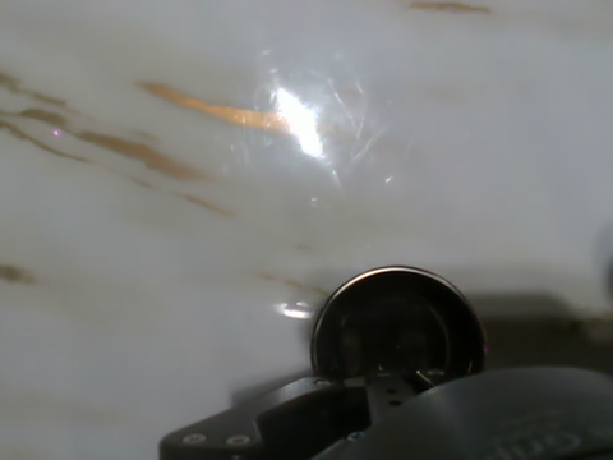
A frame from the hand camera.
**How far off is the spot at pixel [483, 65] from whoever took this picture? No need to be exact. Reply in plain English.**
From the lens, the spot at pixel [483, 65] is about 21 centimetres away.

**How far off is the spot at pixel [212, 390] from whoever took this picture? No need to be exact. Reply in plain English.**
From the lens, the spot at pixel [212, 390] is about 22 centimetres away.

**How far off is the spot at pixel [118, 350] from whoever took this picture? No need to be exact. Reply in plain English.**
From the lens, the spot at pixel [118, 350] is about 22 centimetres away.

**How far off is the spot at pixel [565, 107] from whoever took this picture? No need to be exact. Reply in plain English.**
From the lens, the spot at pixel [565, 107] is about 21 centimetres away.

